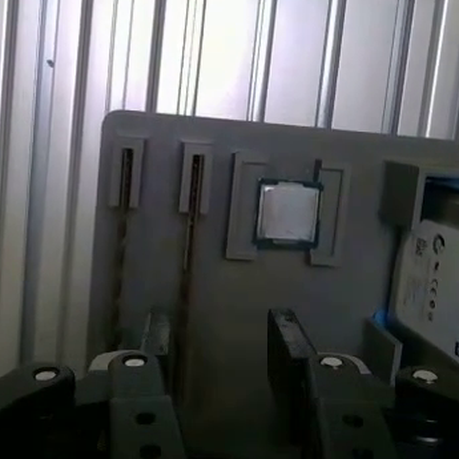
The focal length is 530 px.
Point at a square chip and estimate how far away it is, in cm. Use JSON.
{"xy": [289, 212], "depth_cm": 28.5}
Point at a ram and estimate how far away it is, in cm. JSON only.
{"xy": [189, 256], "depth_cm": 29.3}
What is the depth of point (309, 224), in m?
0.286
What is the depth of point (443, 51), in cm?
29.9
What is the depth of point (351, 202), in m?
0.296
